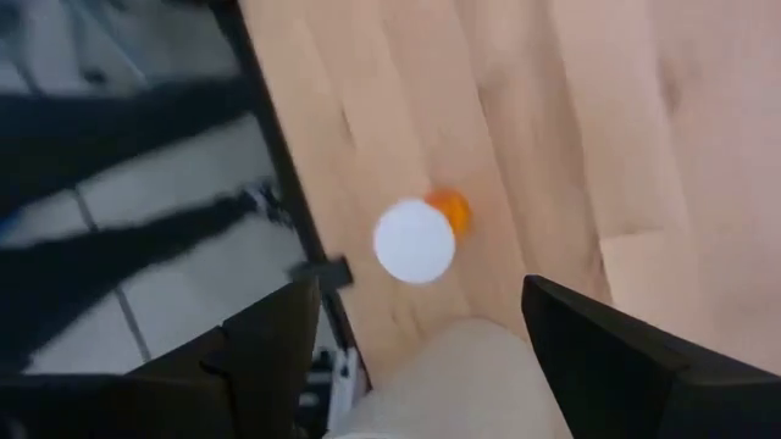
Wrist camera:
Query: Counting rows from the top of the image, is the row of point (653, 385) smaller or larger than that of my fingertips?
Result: larger
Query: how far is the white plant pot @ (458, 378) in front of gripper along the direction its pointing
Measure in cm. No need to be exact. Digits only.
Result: 8
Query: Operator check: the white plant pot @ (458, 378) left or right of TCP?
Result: right
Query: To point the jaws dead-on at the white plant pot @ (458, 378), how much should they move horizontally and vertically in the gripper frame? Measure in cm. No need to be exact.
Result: right 3 and down 10
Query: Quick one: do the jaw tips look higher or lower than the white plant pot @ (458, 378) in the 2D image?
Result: higher
